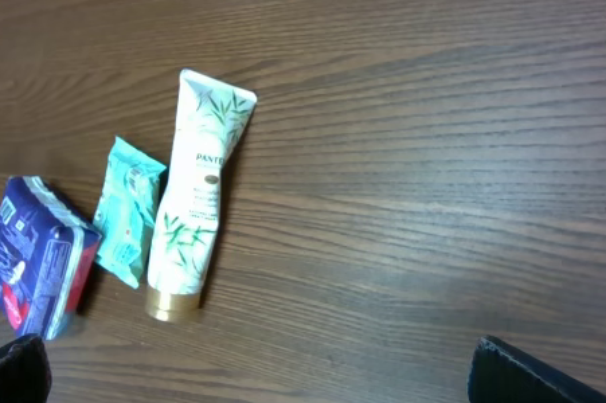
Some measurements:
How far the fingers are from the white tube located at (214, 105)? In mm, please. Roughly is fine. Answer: 296
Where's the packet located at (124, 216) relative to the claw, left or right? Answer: left
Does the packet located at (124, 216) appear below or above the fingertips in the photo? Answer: above
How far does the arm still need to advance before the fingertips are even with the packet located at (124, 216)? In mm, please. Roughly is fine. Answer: 307
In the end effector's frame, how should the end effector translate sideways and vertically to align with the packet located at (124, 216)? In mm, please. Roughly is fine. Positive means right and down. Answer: (-131, 121)
